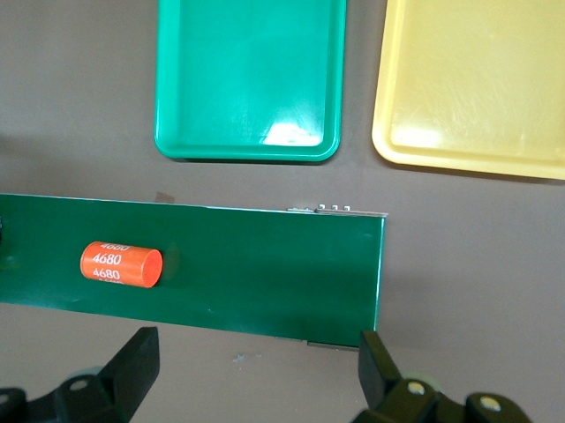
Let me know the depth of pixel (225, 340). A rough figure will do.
Maybe 49cm.
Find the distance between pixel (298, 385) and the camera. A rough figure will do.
Estimated at 47cm.
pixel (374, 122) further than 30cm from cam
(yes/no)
Yes
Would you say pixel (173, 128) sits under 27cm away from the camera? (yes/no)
No
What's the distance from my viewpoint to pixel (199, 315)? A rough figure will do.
I'd say 42cm.
